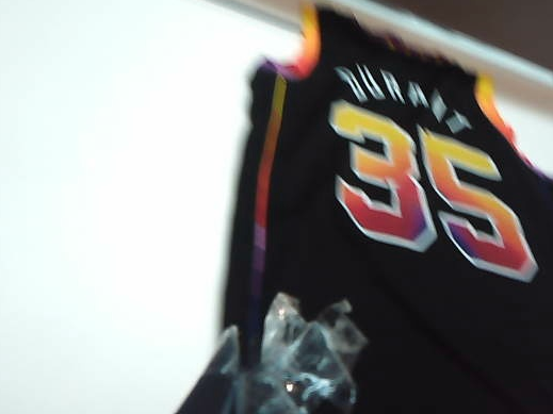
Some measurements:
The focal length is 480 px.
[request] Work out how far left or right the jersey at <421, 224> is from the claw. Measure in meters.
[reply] 0.123 to the right
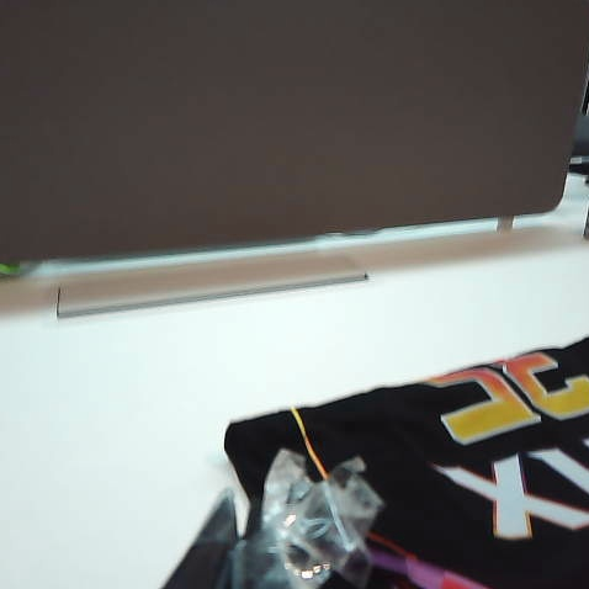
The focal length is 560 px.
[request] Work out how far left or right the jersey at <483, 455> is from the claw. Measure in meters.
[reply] 0.136 to the right
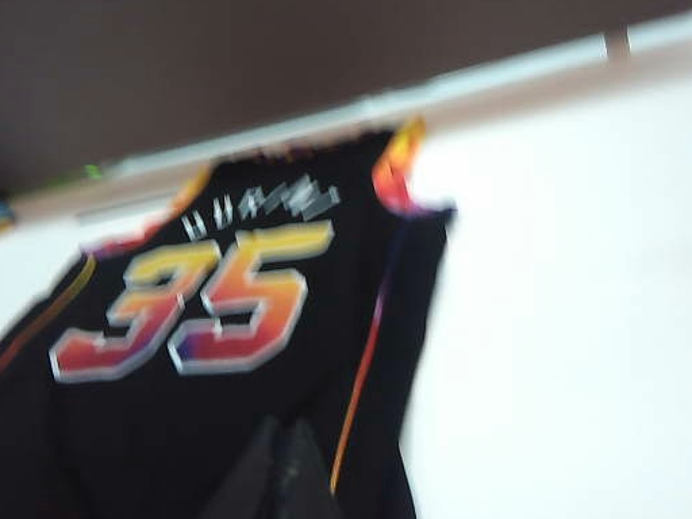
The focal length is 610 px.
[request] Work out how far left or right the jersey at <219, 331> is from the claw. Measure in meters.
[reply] 0.096 to the left
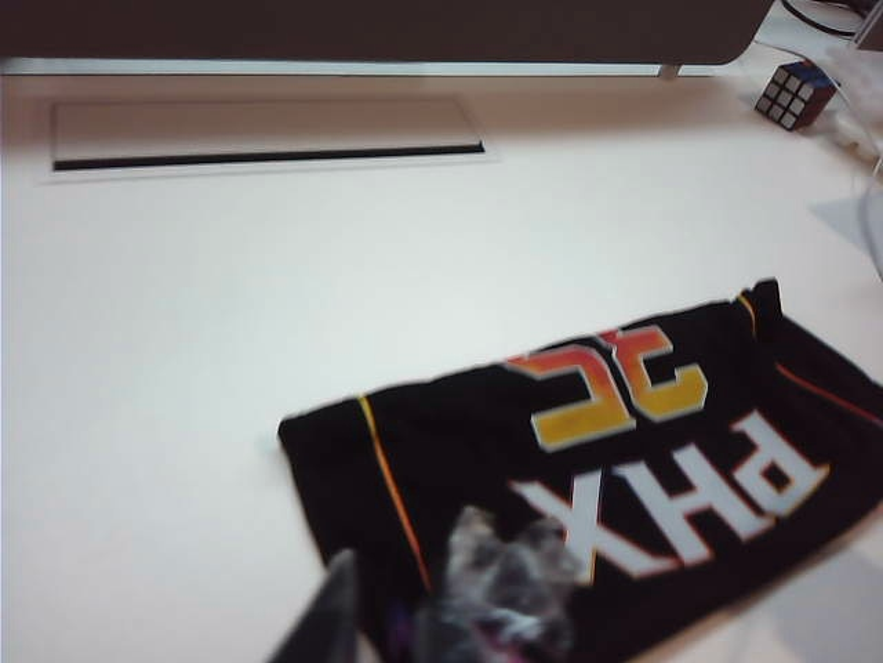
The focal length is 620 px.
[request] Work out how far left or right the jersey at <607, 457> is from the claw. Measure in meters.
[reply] 0.108 to the right
